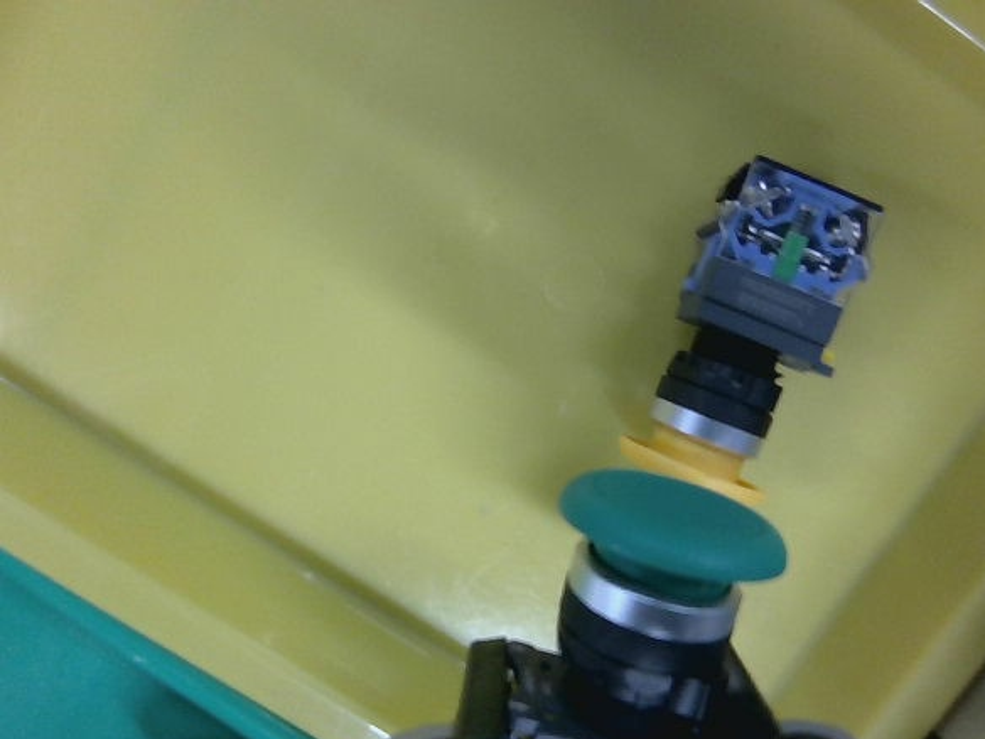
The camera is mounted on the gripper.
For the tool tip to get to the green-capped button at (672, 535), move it 0.4 in right, 1.5 in up and 0.8 in back.
